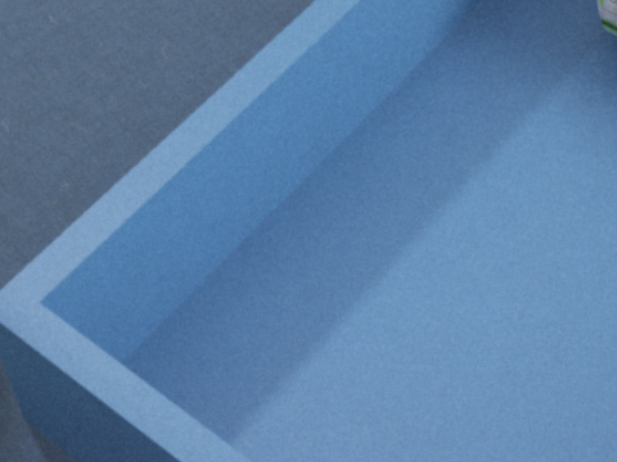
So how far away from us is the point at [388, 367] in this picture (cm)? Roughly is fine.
approx. 46 cm
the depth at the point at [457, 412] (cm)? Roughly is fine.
approx. 45 cm
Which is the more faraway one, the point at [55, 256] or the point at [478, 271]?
the point at [478, 271]
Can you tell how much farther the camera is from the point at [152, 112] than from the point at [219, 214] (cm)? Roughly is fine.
approx. 7 cm
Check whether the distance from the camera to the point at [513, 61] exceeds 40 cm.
yes
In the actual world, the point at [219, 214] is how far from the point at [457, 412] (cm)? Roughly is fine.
approx. 11 cm
